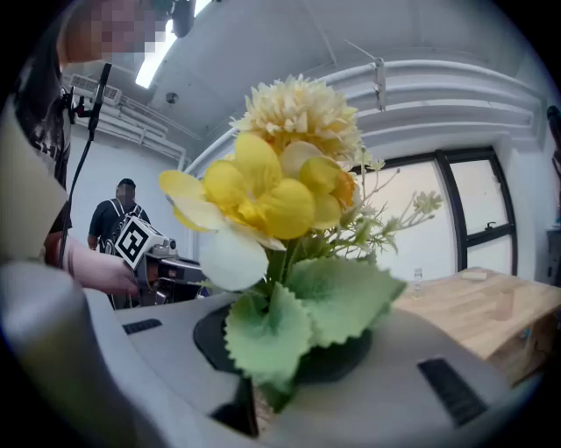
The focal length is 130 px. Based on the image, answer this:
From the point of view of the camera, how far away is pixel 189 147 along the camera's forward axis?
200.9 cm

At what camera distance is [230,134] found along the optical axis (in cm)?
96.2

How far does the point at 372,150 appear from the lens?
2.984 feet

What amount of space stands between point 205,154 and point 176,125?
1.58 metres

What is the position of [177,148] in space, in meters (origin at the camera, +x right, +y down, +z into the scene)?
(-1.828, -1.279, 1.778)

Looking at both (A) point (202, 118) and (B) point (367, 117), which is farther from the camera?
(A) point (202, 118)

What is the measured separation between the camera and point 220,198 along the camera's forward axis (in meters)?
0.06

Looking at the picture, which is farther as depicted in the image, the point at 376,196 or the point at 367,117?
the point at 376,196

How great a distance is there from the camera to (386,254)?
99.9cm

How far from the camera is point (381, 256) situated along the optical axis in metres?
1.02

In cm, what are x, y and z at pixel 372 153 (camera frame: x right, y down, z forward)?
(79.6, -59.7, 95.4)

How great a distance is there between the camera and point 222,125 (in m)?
1.82

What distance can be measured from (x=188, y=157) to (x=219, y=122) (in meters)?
0.87

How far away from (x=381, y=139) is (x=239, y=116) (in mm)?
1804

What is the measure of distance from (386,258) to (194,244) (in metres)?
2.51

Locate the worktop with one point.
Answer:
[473, 306]

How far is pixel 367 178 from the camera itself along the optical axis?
1180mm
